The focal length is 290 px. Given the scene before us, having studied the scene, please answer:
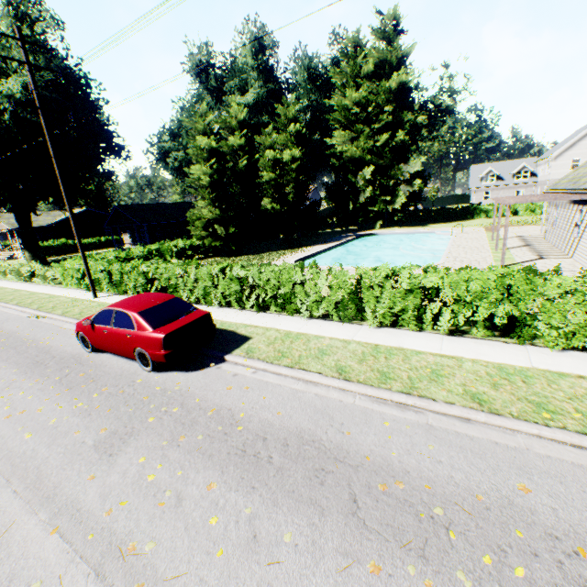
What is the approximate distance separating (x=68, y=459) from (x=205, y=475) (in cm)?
259

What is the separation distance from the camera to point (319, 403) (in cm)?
589

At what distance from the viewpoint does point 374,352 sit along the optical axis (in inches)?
292

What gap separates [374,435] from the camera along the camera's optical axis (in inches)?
195

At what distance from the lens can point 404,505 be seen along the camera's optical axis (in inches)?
148

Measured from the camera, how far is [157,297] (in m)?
8.46

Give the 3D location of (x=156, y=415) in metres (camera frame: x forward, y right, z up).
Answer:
(5.97, -2.79, -2.47)

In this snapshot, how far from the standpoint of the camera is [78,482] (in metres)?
4.54

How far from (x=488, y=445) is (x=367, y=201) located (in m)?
39.7

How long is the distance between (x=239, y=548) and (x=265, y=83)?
48.2 metres

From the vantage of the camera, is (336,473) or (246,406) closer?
(336,473)

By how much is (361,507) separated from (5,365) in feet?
35.5

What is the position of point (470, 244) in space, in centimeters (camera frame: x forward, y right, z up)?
(2197, 1328, 367)

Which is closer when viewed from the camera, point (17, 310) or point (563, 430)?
point (563, 430)

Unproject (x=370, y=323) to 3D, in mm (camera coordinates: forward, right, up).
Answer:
(8812, 2300, -895)

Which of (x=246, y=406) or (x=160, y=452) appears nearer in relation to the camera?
(x=160, y=452)

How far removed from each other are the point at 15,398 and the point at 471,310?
37.8 feet

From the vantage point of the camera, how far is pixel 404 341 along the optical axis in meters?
7.86

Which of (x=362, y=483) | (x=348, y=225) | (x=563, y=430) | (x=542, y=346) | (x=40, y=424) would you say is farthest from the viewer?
(x=348, y=225)

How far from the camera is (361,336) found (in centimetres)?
841

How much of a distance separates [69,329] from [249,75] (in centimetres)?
3855

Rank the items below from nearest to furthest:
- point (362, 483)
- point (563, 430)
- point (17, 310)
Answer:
point (362, 483)
point (563, 430)
point (17, 310)

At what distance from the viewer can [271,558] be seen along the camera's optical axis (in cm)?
333
